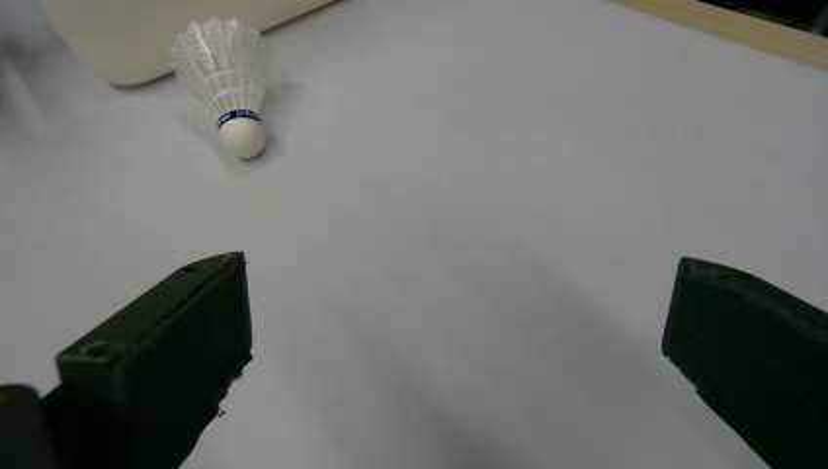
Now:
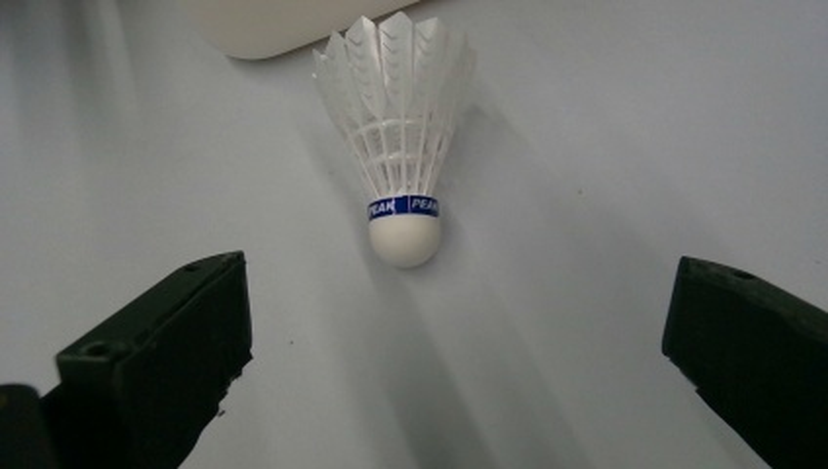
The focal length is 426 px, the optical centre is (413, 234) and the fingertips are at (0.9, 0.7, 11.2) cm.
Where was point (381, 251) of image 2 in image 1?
[227, 145]
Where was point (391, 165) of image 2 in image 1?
[224, 96]
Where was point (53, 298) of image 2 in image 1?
out of view
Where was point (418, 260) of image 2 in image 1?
[253, 151]
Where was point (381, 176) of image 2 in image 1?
[220, 104]
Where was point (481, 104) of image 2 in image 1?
[288, 81]
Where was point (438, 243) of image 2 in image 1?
[262, 137]
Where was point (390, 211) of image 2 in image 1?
[227, 119]
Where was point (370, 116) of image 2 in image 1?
[207, 72]
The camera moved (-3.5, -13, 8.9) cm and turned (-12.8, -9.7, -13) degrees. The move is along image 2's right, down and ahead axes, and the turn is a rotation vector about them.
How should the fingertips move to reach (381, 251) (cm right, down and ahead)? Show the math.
Match in image 1: (227, 145)
Lens distortion: small
Corrected for the turn = (227, 145) rotated by (12.8, 9.7, 13) degrees = (332, 14)
Shift in y = 14 - 251 = -237 px
Pixels from centre = 14 - 234 = -220 px
Depth = (focal length * move down - pixels from centre * move ahead) / shift = (426 * (-13) - (-220) * 8.9) / (-237) = (-5538 - (-1958)) / (-237) = -3580 / (-237) = 15.1 cm
Right of the camera = (x - centre x) * depth / focal length = (381 - 413) * 15.1 / 426 = -1.1 cm
Down from the camera = (y - centre y) * depth / focal length = (251 - 234) * 15.1 / 426 = 0.6 cm
Offset = (right, down, depth) - fingertips = (-1.1, 0.6, 15.1) - (0.9, 0.7, 11.2) = (-2.0, -0.1, 3.9) cm
Between the fingers? no
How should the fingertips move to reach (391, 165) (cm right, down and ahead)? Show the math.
Match in image 1: (224, 96)
Lens distortion: small
Corrected for the turn = (224, 96) rotated by (12.8, 9.7, 13) degrees = (337, -42)
Shift in y = -42 - 165 = -207 px
Pixels from centre = -42 - 234 = -276 px
Depth = (focal length * move down - pixels from centre * move ahead) / shift = (426 * (-13) - (-276) * 8.9) / (-207) = (-5538 - (-2456.4)) / (-207) = -3081.6 / (-207) = 14.9 cm
Right of the camera = (x - centre x) * depth / focal length = (391 - 413) * 14.9 / 426 = -0.8 cm
Down from the camera = (y - centre y) * depth / focal length = (165 - 234) * 14.9 / 426 = -2.4 cm
Offset = (right, down, depth) - fingertips = (-0.8, -2.4, 14.9) - (0.9, 0.7, 11.2) = (-1.7, -3.1, 3.7) cm
Between the fingers? no
